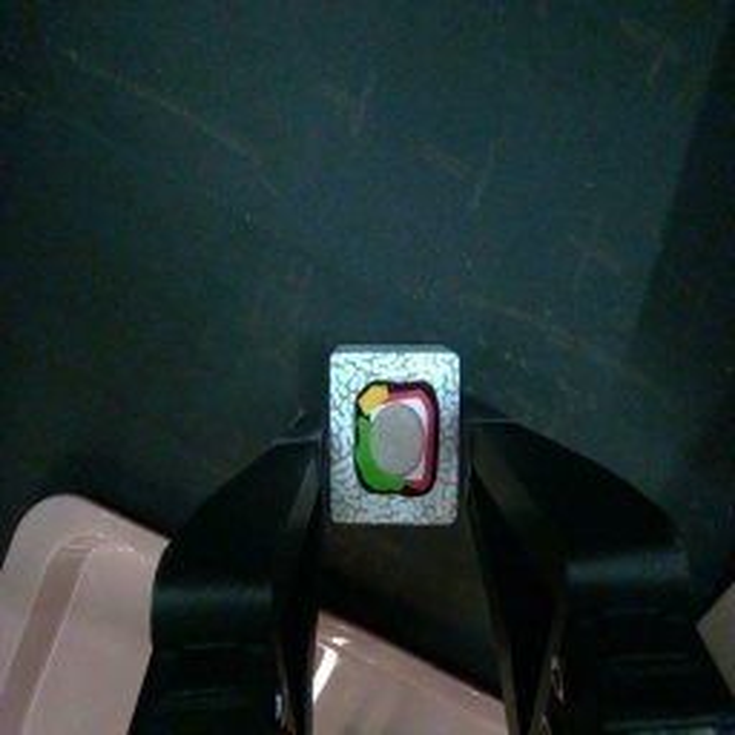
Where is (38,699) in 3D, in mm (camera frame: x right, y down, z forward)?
(-115, 87, 155)

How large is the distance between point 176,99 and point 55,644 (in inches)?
5.66

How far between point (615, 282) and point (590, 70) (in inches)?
2.01

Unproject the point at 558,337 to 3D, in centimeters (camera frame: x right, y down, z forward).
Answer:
(6.2, -0.7, 14.7)

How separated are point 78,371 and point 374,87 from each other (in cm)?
11.9

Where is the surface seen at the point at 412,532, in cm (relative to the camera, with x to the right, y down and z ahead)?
(1.4, 4.2, 15.0)

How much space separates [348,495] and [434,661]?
2.60 inches

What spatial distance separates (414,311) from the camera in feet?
0.479

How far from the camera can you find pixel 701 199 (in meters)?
0.143

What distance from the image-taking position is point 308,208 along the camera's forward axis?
144 mm

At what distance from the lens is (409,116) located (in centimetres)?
14.2

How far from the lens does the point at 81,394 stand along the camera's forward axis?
14.9cm

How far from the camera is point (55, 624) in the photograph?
152 mm

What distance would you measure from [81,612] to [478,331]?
15.2cm

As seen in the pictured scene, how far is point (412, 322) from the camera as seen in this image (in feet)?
0.480

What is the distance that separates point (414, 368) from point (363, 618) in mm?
74

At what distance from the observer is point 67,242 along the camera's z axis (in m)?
0.146

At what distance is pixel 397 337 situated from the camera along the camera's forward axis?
14.7 cm
